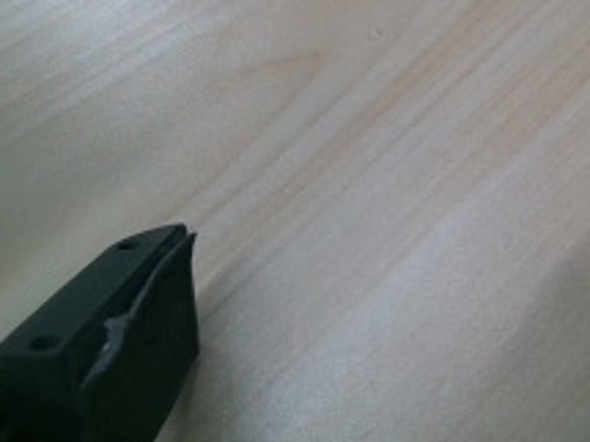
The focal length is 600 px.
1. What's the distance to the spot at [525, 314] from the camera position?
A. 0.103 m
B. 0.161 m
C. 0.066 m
A
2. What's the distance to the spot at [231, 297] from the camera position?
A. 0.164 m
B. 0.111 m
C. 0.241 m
B
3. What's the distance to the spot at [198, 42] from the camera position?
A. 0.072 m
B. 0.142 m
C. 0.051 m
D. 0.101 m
B
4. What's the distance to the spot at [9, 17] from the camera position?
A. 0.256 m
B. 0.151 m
B
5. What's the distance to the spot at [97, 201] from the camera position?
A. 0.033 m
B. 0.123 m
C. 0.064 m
B
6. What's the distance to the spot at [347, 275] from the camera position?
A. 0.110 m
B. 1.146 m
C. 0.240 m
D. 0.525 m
A
